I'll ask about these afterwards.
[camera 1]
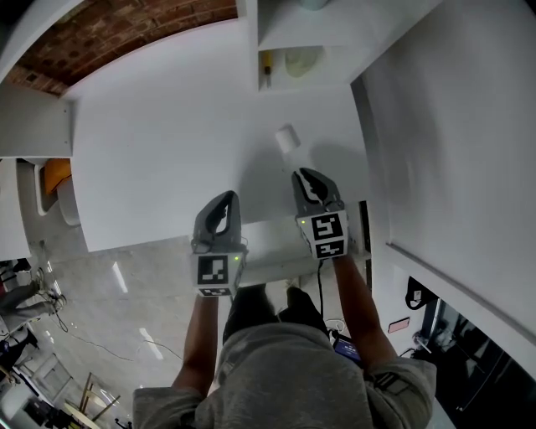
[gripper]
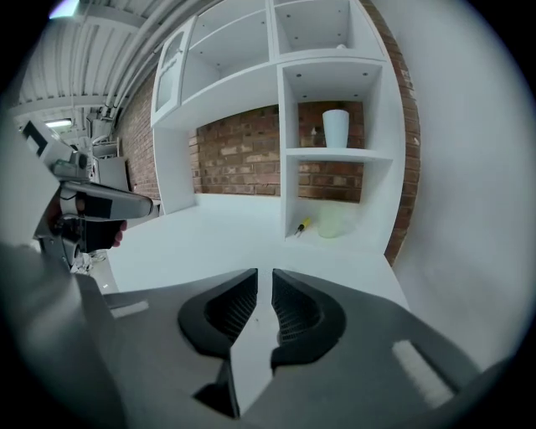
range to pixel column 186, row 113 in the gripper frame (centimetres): 44.3
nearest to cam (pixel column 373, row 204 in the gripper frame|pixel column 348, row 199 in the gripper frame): pixel column 373, row 204 in the gripper frame
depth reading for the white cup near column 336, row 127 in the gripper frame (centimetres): 29.0
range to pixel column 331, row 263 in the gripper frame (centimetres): 26.8
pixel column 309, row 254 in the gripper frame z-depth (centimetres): 30.9
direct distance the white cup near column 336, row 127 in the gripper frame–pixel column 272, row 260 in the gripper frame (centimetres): 39.6
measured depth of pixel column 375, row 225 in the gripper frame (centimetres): 30.6
